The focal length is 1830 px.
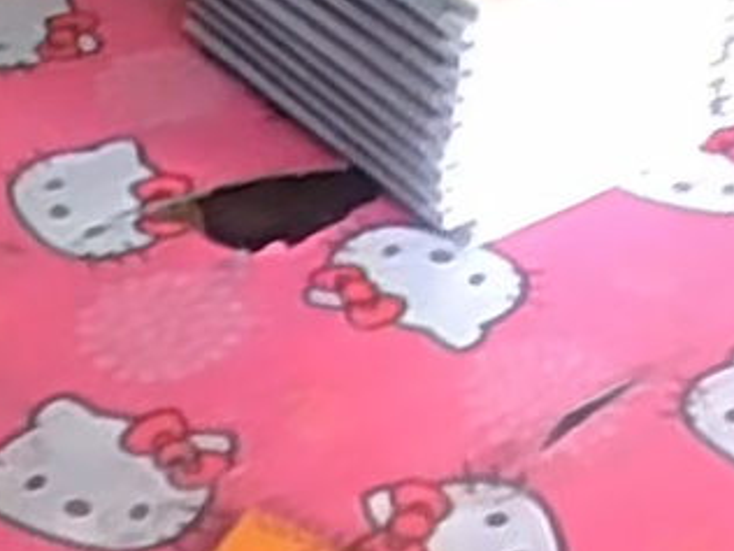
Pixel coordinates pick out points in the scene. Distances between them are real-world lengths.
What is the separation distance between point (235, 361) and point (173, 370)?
0.025 meters

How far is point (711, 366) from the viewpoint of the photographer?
2.374 feet

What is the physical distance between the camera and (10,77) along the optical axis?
87.0 cm

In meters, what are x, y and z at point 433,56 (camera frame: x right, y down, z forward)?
(0.026, -0.086, 0.717)

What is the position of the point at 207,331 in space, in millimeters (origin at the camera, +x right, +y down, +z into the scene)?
(-62, 22, 718)

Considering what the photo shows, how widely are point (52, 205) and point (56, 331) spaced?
9.1 centimetres

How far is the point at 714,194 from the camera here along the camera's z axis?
2.683 feet

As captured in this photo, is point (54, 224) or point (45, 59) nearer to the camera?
point (54, 224)

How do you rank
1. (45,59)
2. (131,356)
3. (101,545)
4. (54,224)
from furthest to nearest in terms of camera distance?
(45,59) → (54,224) → (131,356) → (101,545)

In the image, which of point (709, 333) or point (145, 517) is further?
point (709, 333)

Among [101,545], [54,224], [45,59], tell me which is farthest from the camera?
[45,59]

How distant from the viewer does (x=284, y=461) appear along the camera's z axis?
2.176ft

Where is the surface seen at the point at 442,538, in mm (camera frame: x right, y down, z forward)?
(26, 91, 638)

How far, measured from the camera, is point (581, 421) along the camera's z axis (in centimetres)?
69.1

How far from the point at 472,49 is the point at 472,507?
0.590ft

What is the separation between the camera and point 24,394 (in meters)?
0.685

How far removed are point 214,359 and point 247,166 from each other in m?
0.134

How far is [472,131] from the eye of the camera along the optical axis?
0.731 meters

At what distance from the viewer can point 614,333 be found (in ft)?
2.415

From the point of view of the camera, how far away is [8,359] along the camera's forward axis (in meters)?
0.699

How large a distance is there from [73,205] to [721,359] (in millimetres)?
281

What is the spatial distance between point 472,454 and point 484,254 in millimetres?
121

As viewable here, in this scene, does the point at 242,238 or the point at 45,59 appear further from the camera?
the point at 45,59
